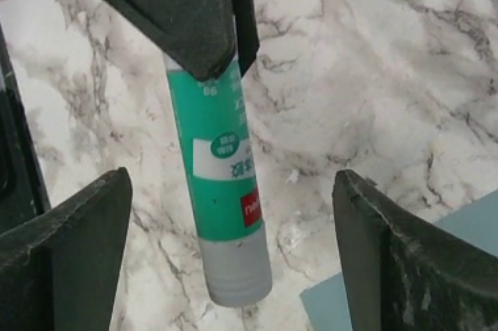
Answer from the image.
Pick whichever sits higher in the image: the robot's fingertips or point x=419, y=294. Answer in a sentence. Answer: In the image, the robot's fingertips appear higher than point x=419, y=294.
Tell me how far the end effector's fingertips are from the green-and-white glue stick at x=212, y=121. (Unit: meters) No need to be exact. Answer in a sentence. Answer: The separation between the fingertips and the green-and-white glue stick at x=212, y=121 measures 0.03 m.
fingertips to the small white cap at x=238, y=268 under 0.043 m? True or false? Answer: true
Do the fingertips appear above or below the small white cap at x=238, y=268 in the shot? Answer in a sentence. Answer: The fingertips appear above the small white cap at x=238, y=268 in the shot.
